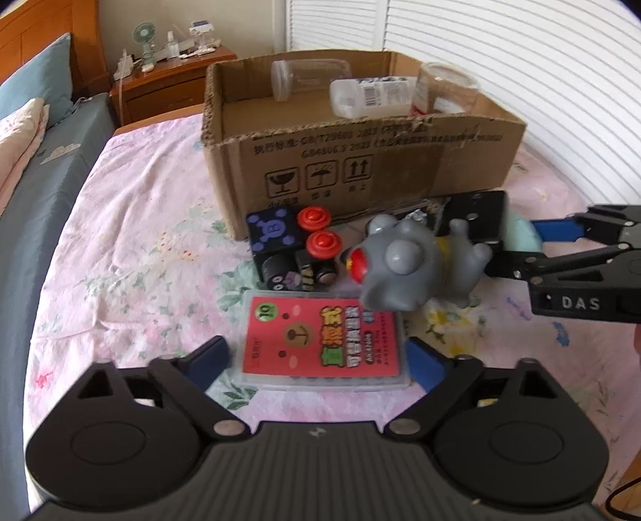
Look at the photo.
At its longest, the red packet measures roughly 8.0 cm.
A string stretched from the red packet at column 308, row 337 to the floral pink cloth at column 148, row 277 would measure 11.6 cm.
